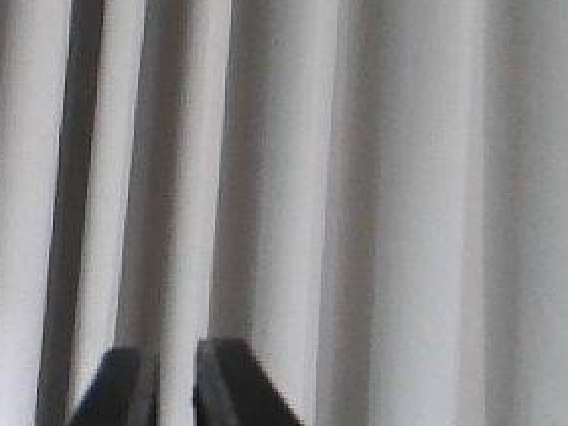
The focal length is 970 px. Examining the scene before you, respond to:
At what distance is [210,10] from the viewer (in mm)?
777

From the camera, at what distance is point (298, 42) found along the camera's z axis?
0.783 metres

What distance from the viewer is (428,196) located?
2.574 ft

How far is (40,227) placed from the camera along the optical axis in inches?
30.78
